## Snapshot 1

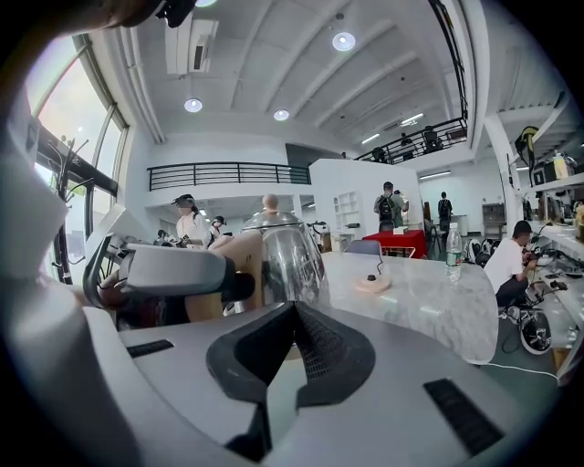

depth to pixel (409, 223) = 2.73 m
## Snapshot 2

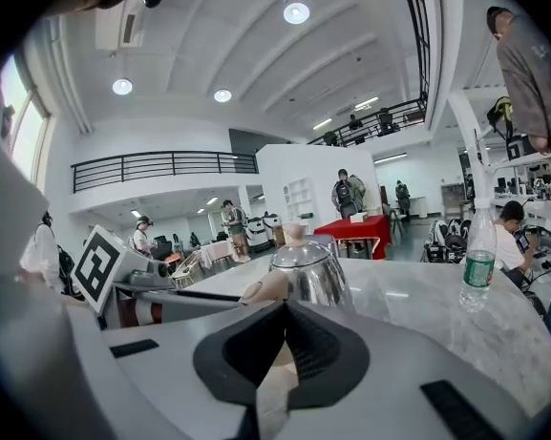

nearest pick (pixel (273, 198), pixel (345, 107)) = pixel (273, 198)
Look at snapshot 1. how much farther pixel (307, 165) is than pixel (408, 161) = 2.44 m
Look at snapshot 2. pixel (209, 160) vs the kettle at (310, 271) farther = pixel (209, 160)
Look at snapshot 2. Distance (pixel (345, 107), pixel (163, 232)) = 9.94 m
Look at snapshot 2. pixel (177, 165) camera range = 3.78 m
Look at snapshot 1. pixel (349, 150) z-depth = 6.74 m
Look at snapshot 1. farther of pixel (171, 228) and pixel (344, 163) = pixel (171, 228)
